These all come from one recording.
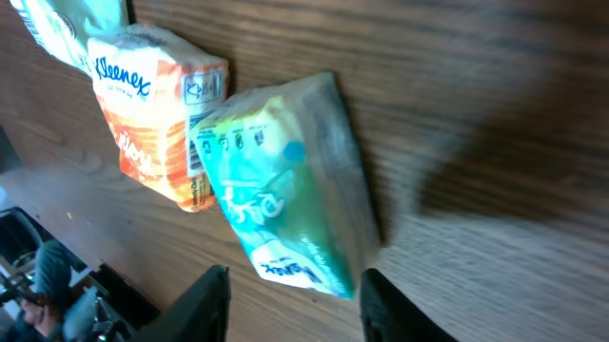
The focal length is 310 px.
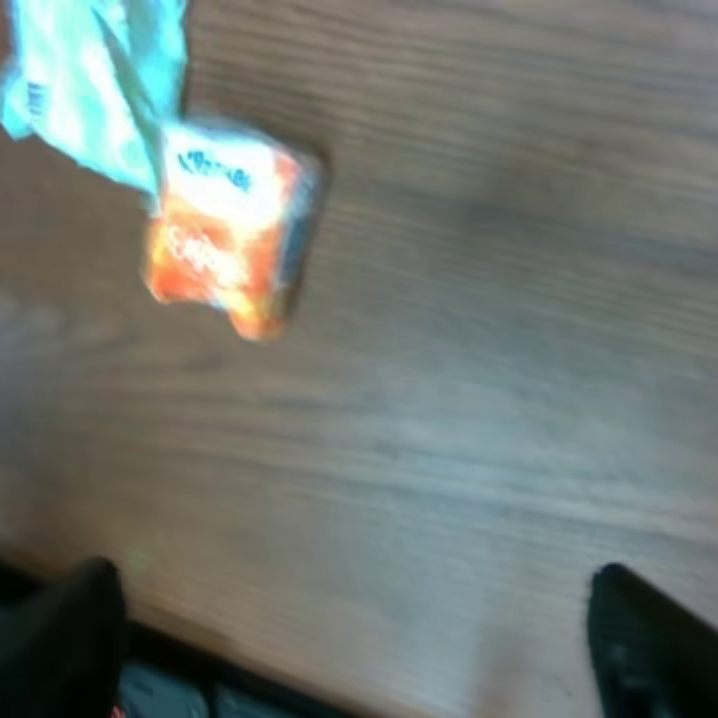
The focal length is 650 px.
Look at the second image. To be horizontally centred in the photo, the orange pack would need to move right.
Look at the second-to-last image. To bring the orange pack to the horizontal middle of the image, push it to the right.
